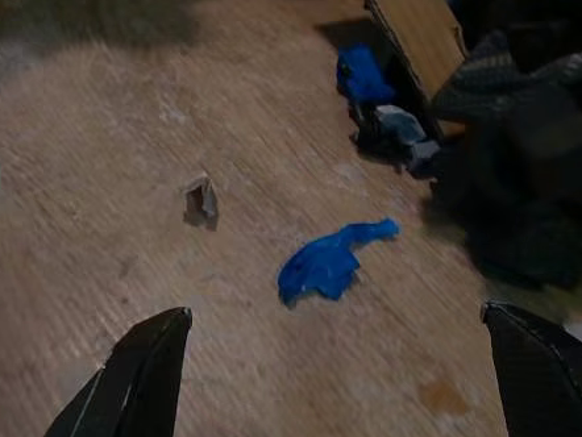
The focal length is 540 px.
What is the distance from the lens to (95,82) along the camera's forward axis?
9.87 inches

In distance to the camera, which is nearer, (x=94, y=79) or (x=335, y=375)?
(x=335, y=375)

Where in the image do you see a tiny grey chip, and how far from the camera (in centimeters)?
[202,202], 21.2 centimeters

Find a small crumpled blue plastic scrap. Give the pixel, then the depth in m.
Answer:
(325, 263), 0.196 m

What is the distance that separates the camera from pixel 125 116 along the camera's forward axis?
0.24 m

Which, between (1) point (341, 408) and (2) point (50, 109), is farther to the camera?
(2) point (50, 109)

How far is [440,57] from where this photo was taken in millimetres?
242

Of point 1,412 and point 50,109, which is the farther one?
point 50,109

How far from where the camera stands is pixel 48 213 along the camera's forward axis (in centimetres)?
20.1

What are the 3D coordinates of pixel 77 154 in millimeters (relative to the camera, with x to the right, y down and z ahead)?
(-88, -26, 221)

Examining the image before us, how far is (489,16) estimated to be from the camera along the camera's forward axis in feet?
0.82

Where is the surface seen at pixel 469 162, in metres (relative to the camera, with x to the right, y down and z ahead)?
(0.070, -0.022, 0.208)

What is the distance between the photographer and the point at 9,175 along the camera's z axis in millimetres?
210

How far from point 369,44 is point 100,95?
14.7cm

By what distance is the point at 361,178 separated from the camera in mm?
235

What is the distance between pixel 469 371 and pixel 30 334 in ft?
0.48

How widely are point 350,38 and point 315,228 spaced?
13.7cm

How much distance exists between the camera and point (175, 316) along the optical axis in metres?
0.10

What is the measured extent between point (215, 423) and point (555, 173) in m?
0.13
